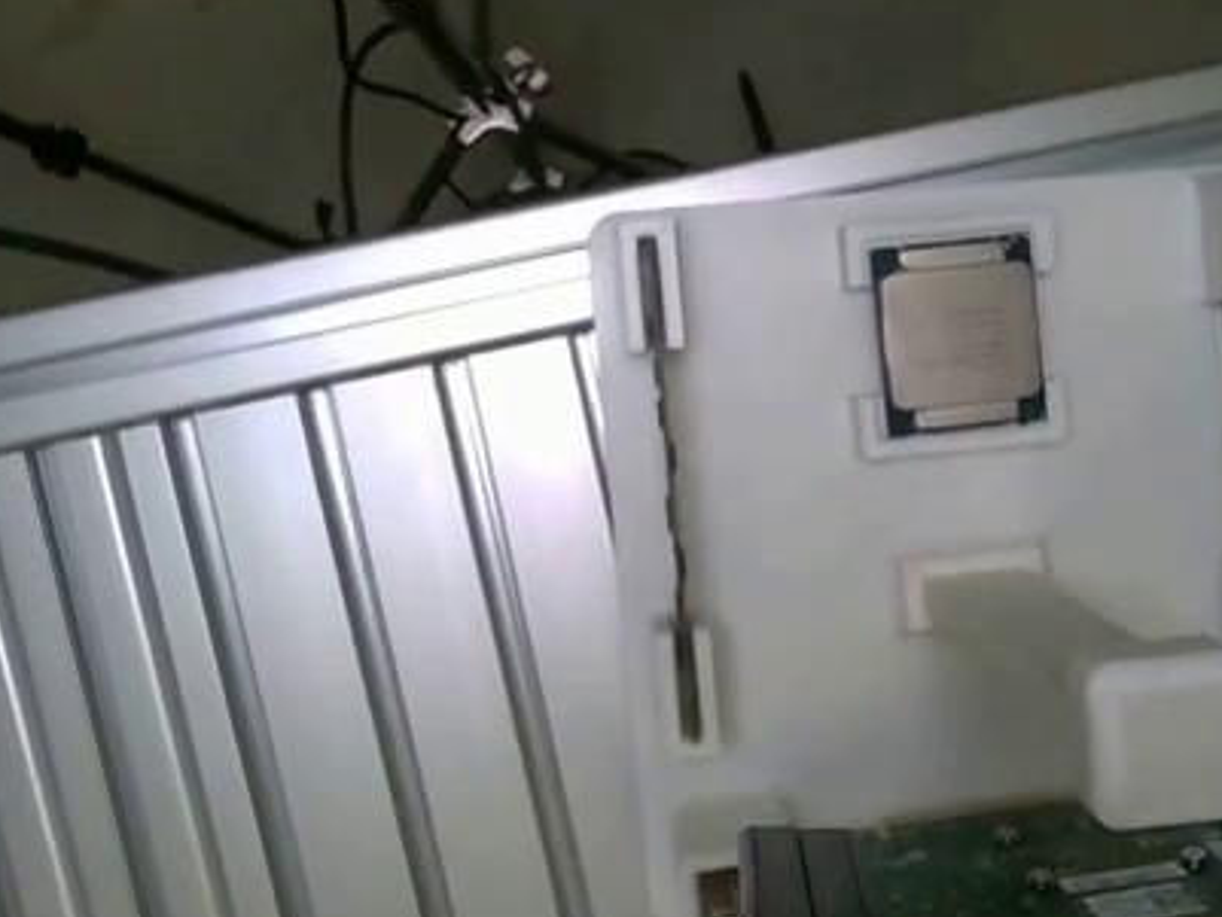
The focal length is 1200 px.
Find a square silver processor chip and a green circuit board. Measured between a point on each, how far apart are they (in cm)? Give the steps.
Square silver processor chip: at (961, 327), depth ≈ 32.7 cm
Green circuit board: at (1110, 875), depth ≈ 29.5 cm
Gap in the image plane ≈ 14.1 cm
Depth gap = 32.7 − 29.5 = 3.2 cm
Total distance = √(gap in the image plane² + depth gap²) = √(14.1² + 3.2²) = 14.5 cm
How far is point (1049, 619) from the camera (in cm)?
27.0
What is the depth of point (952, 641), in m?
0.342
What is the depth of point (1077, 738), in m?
0.209
